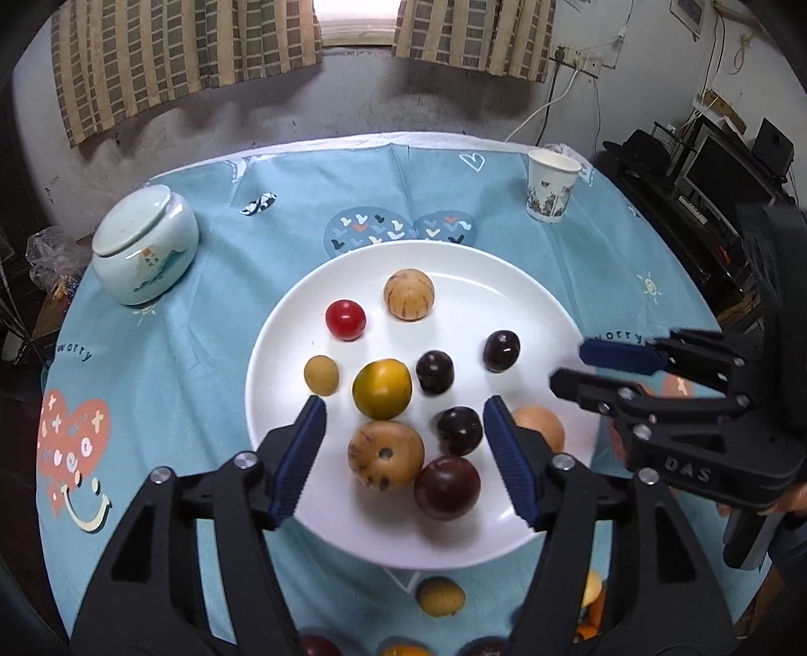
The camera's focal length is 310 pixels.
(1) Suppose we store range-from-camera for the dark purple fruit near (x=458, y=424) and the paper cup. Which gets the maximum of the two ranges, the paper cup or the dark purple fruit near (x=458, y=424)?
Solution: the paper cup
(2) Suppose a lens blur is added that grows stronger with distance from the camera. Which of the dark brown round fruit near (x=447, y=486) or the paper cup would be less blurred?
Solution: the dark brown round fruit
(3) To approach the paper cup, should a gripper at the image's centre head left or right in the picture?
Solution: right
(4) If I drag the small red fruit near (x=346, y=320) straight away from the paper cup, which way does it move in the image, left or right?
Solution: left
